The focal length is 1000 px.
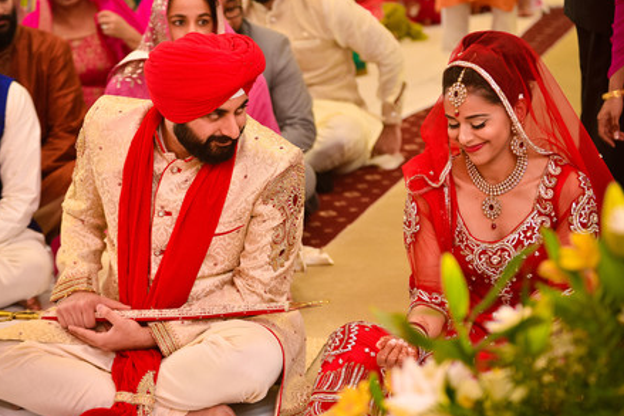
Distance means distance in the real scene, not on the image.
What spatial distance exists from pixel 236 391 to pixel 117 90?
136 cm

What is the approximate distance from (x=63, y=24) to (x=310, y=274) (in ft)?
5.97

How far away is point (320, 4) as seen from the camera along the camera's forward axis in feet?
15.9

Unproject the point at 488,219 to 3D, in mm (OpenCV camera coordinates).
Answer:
(433, 28, 2467)

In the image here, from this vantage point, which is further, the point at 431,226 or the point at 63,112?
the point at 63,112

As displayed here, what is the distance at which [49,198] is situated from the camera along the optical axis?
3793 millimetres

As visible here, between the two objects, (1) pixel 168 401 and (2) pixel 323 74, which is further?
(2) pixel 323 74

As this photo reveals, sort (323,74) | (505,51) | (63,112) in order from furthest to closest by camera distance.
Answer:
(323,74), (63,112), (505,51)

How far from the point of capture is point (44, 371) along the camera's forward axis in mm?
2502

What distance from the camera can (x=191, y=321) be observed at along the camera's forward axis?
2.60 m

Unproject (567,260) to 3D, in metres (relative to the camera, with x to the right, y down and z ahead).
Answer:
(0.27, 0.05, 1.05)

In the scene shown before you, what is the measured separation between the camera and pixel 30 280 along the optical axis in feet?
10.9

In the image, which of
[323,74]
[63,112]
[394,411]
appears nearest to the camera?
[394,411]

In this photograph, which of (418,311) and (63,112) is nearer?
(418,311)

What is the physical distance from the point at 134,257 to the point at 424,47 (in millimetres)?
5846

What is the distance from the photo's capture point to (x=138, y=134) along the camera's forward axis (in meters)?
2.68

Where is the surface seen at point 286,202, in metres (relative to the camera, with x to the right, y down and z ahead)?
(-0.07, -0.02, 2.67)

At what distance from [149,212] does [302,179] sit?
42cm

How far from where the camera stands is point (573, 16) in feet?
10.8

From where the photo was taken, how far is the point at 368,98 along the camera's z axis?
6.53 m

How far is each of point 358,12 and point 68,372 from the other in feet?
9.40

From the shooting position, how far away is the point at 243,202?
2627 mm

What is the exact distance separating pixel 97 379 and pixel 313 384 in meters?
0.56
